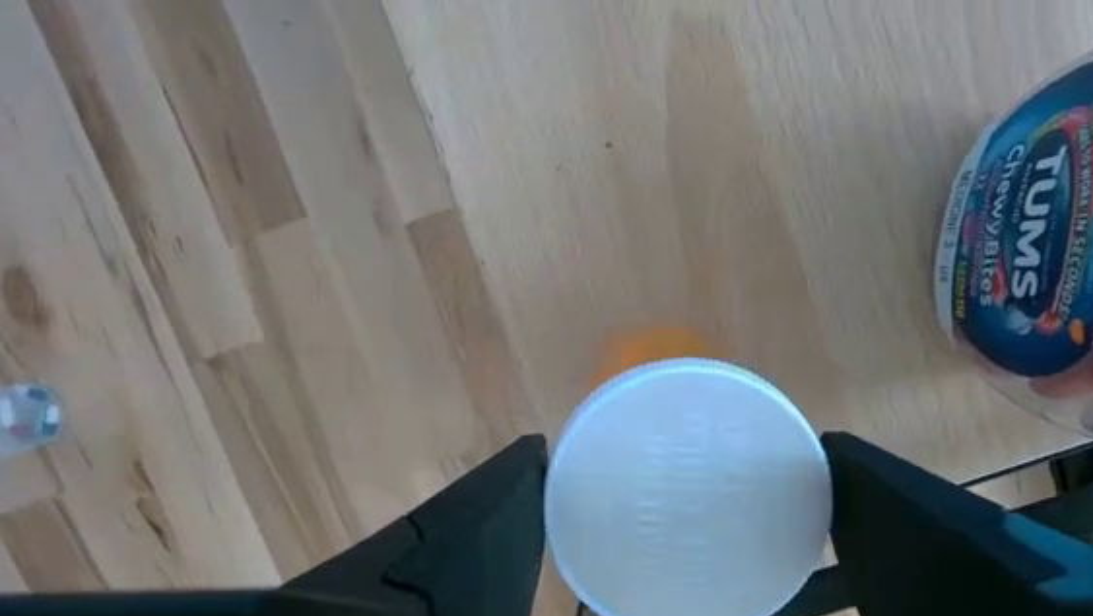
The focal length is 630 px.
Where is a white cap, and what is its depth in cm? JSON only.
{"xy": [688, 506], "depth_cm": 9.3}
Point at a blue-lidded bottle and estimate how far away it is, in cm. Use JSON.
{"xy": [1090, 253], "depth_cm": 10.4}
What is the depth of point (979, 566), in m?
0.065
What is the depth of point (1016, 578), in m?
0.060
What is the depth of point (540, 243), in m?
0.165
